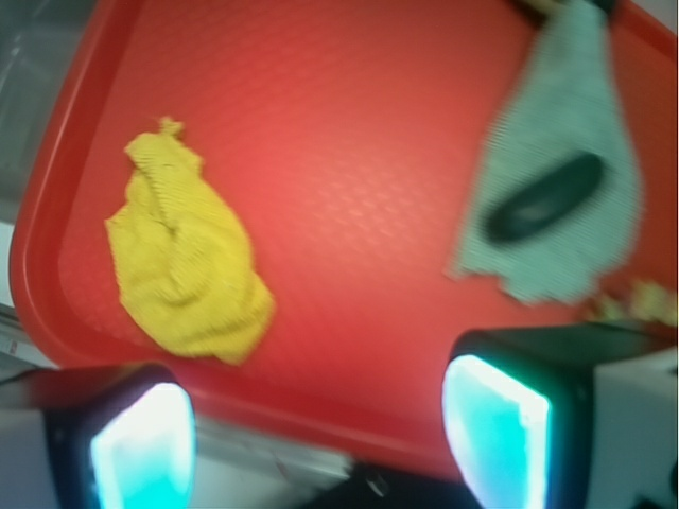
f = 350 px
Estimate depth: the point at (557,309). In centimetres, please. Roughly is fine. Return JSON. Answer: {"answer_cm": 17}
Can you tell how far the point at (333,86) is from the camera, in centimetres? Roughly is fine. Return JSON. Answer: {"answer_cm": 18}
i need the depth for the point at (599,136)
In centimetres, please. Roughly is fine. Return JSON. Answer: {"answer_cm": 18}
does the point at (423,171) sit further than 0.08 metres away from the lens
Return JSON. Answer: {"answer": true}
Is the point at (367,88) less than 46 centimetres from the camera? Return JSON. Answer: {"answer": true}
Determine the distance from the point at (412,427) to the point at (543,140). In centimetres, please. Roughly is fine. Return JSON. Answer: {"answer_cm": 16}
